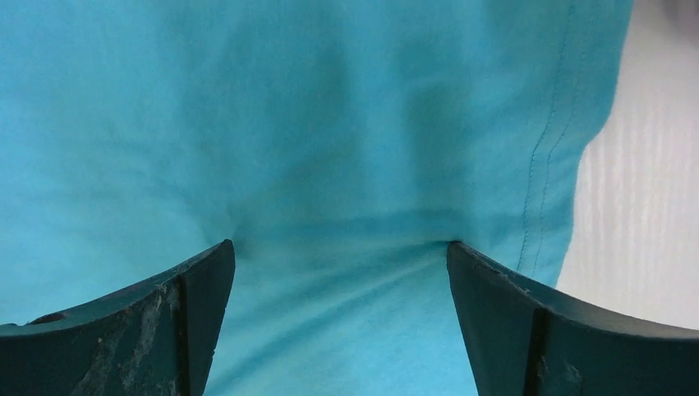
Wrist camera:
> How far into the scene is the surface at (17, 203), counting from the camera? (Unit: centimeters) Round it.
around 15 cm
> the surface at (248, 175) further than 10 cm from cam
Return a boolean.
true
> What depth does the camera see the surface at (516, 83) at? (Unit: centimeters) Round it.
around 13 cm
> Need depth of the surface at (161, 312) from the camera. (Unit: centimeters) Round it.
around 9 cm
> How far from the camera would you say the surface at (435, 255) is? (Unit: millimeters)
around 152 mm
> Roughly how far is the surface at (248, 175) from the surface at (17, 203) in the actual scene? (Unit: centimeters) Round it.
around 10 cm
